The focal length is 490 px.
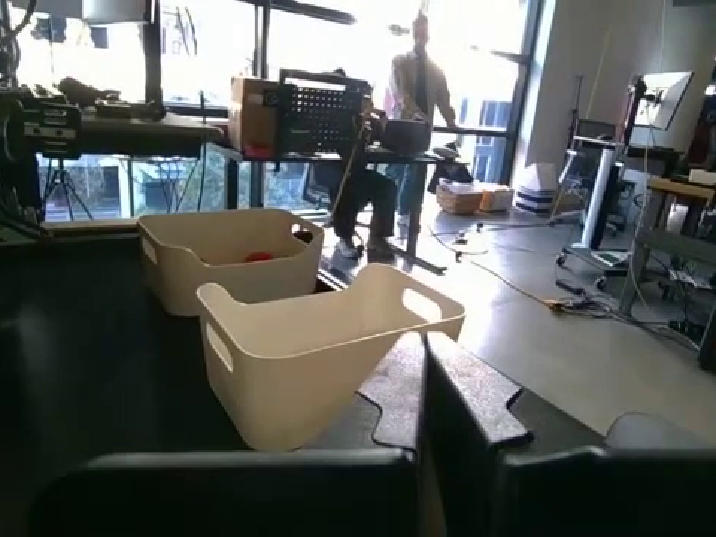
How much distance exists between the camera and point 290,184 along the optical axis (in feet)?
12.381

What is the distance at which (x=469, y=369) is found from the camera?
82 mm

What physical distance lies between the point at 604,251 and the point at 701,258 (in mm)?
1305

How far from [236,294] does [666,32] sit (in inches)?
212.89

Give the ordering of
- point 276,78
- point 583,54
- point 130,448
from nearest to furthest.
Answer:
point 130,448 < point 276,78 < point 583,54

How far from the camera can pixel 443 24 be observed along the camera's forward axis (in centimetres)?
426.9

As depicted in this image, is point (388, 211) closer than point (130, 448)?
No

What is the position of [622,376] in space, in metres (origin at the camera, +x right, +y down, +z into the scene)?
(1.253, 0.512, 2.208)

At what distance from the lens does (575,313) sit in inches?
113.51

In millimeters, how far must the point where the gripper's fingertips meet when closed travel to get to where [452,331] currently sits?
278

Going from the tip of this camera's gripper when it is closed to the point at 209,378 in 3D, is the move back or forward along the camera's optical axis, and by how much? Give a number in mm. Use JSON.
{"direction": "forward", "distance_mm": 289}

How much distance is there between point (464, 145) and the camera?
16.879 feet

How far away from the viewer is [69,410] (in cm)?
36.2

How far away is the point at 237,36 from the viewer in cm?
335.0

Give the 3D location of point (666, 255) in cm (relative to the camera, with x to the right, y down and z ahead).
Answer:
(203.3, -8.3, 306.1)

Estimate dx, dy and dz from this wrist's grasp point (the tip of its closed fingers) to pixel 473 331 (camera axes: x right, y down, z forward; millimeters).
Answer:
(597, 316, 2415)

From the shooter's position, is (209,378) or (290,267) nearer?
(209,378)

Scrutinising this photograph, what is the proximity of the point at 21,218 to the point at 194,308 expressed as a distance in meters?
0.311

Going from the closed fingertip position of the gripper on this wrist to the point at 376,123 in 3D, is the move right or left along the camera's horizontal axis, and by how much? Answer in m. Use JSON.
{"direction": "right", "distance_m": 0.100}

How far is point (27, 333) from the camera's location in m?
0.458

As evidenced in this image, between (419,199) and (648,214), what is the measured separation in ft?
4.912

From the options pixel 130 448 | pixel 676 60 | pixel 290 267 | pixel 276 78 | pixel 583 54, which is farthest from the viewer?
pixel 583 54

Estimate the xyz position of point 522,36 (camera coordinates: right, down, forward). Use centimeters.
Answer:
(164.7, -231.3, 471.5)

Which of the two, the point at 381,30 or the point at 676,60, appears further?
the point at 676,60

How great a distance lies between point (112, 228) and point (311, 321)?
16.82 inches

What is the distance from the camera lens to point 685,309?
2.815 meters

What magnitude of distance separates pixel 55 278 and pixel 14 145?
162mm
